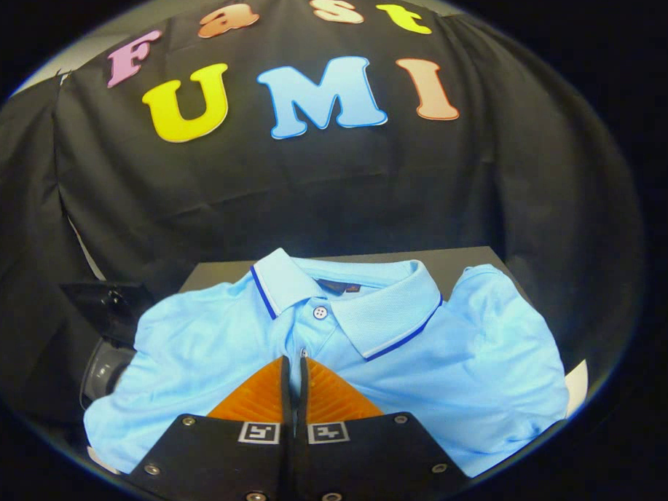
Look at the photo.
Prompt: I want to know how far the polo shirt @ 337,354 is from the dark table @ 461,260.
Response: approx. 18.9 centimeters

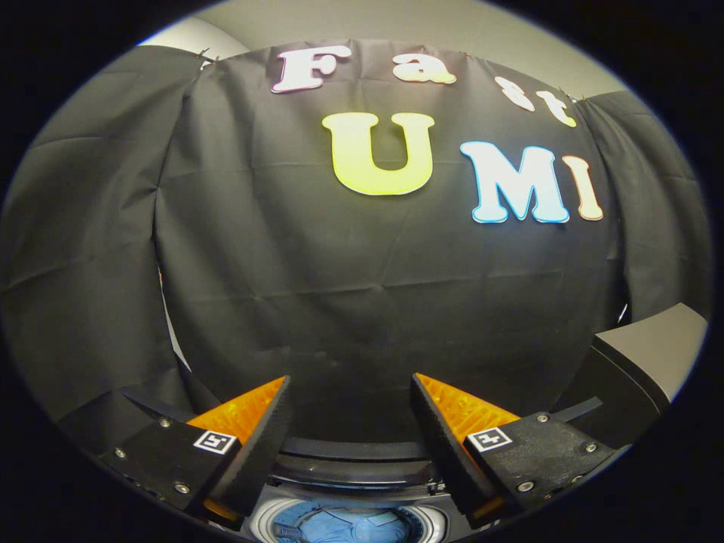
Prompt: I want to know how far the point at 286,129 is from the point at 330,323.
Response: approx. 65.1 centimeters

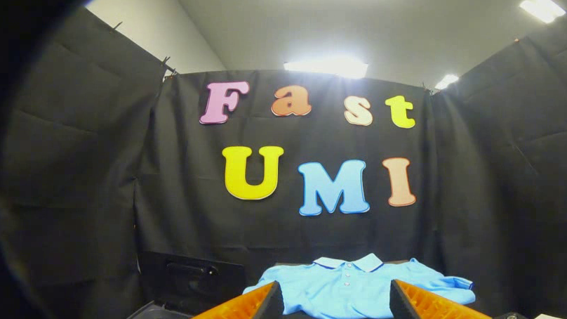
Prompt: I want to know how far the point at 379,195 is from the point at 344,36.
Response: approx. 268.3 centimeters

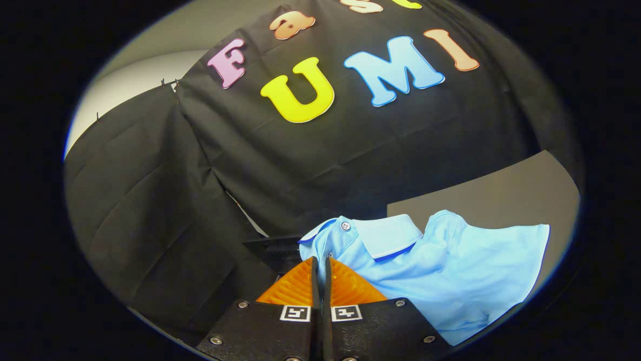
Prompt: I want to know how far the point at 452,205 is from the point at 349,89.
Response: approx. 66.1 centimeters

